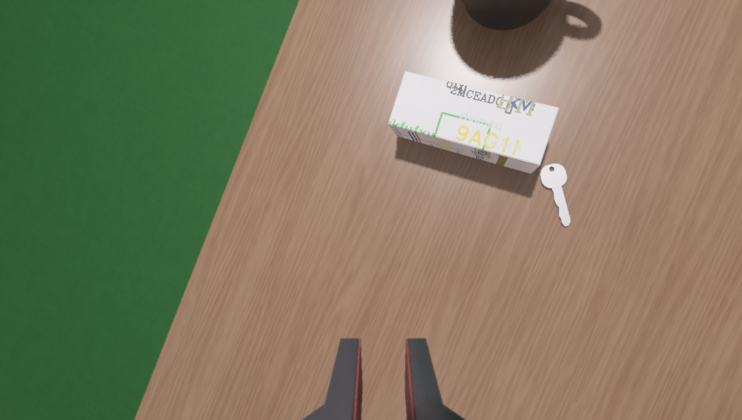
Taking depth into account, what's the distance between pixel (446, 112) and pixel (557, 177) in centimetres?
About 10.0 centimeters
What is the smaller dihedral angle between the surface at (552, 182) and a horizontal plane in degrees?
About 1°
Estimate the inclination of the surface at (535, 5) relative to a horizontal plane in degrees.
About 84°
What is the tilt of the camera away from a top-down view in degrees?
About 14°
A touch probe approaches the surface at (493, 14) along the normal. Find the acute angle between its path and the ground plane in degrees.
About 6°
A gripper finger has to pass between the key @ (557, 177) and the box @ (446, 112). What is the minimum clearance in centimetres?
About 0.6 centimeters
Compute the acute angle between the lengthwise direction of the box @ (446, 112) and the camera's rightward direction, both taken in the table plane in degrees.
About 18°
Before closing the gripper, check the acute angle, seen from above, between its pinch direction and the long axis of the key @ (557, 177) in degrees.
About 78°
